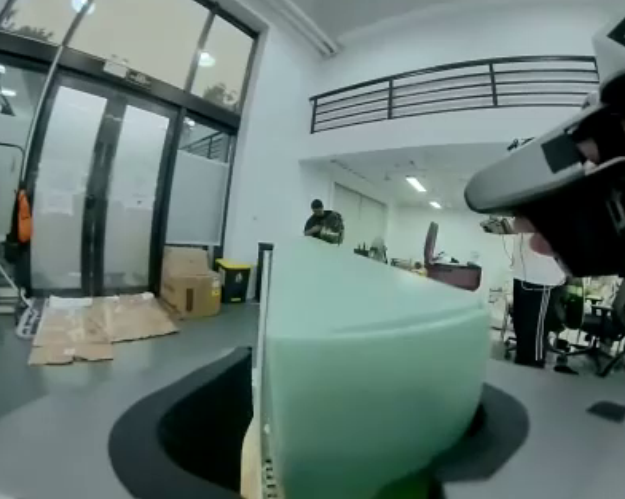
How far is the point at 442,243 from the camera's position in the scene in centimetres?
621.9

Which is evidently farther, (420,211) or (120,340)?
(420,211)

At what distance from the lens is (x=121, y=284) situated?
2.363m

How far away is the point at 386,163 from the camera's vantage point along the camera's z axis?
3729 mm

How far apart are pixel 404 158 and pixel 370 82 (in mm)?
1323

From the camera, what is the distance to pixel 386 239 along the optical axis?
281.65 inches

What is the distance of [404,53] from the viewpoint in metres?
2.893

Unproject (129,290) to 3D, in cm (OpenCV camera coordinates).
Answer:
(-211.2, 50.9, 243.8)

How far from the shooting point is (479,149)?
2.468 metres

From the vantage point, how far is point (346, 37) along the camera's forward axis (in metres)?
3.426

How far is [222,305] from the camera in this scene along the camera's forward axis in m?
2.838

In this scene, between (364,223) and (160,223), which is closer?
(160,223)

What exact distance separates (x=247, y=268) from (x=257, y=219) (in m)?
0.794

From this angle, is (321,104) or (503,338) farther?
(321,104)

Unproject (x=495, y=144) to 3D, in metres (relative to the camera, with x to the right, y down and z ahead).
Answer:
(2.101, -1.185, 2.212)

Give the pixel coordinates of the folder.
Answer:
[365, 416]

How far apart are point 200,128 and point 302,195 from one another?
1.958m

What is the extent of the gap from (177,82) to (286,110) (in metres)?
1.706
